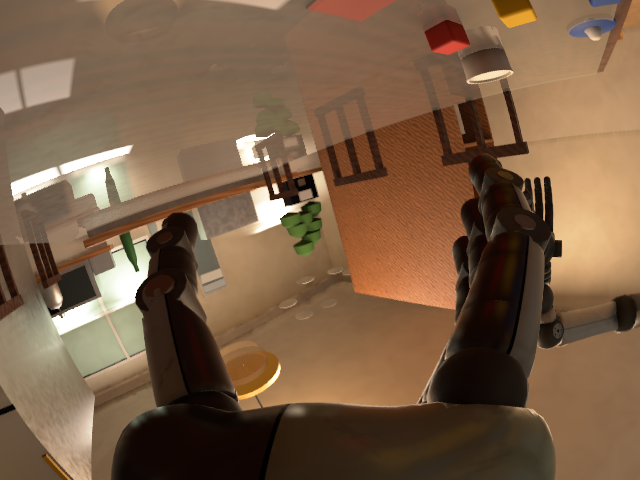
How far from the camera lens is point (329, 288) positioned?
6.018 m

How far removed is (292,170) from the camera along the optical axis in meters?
3.320

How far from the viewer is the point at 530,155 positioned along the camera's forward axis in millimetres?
2599

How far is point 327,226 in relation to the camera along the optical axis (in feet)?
19.545

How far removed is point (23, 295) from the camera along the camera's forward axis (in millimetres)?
1250

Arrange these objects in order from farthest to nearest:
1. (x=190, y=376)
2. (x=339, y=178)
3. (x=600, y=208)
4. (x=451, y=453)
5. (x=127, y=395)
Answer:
(x=127, y=395)
(x=600, y=208)
(x=339, y=178)
(x=190, y=376)
(x=451, y=453)

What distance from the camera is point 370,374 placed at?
3.072 metres

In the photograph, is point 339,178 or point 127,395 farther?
point 127,395

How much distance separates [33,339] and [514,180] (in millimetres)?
2370

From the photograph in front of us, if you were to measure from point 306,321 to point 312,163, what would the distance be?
2.704m

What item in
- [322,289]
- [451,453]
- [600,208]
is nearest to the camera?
[451,453]

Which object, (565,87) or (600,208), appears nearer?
(565,87)

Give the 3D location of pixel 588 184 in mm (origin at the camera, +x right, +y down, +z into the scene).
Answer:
(2912, -602, 2141)

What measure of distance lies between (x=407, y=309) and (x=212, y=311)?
3.245m

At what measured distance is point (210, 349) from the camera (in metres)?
0.075

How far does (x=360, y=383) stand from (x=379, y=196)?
2054mm

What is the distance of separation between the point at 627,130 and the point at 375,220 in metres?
3.005

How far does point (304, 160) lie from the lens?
3.422 meters

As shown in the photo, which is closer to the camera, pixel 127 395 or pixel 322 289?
pixel 127 395

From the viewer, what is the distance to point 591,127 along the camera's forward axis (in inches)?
74.43

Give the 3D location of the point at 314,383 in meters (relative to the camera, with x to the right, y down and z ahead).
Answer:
(-0.066, 1.717, 3.176)

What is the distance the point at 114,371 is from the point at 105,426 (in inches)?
40.16

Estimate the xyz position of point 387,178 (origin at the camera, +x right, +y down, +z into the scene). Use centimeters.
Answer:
(63.0, -57.4, 261.4)
